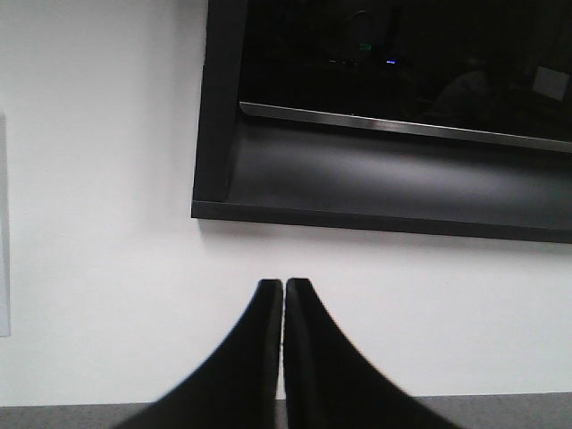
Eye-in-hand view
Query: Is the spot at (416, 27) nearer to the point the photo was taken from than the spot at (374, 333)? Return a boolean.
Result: True
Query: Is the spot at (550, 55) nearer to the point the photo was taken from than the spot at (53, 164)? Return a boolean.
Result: False
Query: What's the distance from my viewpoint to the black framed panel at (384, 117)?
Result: 0.554 m.
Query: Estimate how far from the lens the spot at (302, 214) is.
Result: 0.504 m.
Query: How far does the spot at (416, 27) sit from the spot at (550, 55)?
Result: 0.184 m.
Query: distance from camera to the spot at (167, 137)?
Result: 0.507 m.
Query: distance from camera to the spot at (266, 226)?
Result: 0.567 m.
